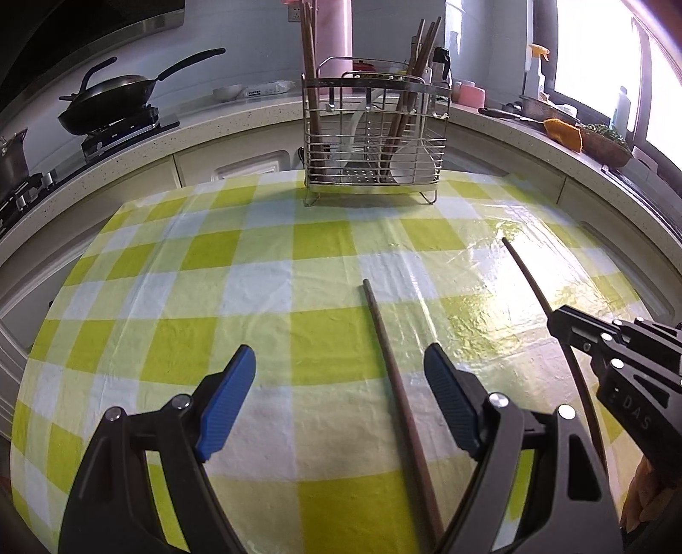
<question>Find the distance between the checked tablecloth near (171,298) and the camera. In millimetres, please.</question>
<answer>193</answer>
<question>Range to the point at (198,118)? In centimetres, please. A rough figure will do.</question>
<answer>41</answer>
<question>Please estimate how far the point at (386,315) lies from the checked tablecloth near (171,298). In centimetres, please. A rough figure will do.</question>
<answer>18</answer>
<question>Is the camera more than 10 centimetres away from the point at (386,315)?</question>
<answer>Yes.</answer>
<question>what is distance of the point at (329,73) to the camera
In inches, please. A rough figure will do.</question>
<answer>19</answer>
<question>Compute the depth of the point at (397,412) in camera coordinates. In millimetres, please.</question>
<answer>134</answer>
